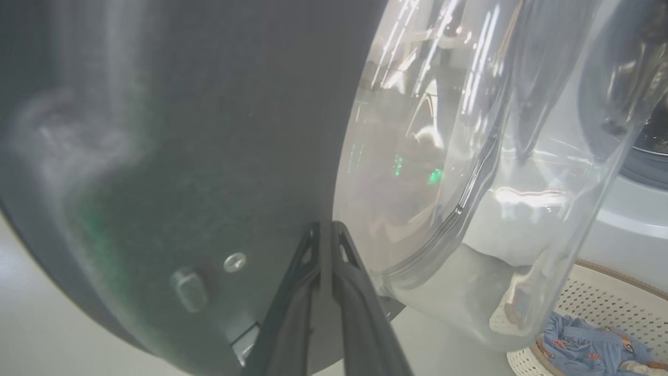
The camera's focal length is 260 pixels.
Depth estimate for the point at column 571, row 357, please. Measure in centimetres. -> Roughly 41.0 centimetres
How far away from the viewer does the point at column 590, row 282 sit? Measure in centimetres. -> Roughly 45.2 centimetres
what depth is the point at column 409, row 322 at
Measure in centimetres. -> Roughly 53.0 centimetres
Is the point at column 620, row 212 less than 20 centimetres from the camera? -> No
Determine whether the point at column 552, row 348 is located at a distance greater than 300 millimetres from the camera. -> Yes
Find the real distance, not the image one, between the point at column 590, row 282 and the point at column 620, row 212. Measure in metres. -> Roughly 0.146 metres
